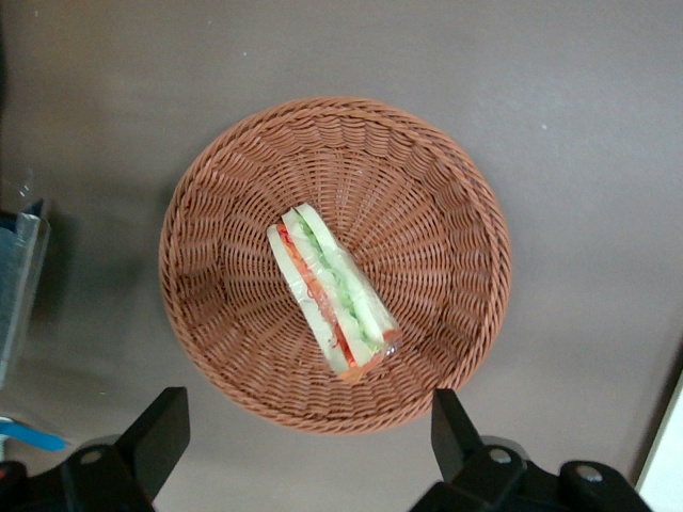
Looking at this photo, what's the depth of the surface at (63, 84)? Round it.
About 0.37 metres
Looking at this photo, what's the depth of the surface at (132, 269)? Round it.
About 0.41 metres
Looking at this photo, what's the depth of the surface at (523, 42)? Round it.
About 0.34 metres
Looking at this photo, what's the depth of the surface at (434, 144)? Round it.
About 0.31 metres
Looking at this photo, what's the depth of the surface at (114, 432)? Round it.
About 0.46 metres
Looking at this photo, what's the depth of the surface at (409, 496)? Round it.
About 0.46 metres
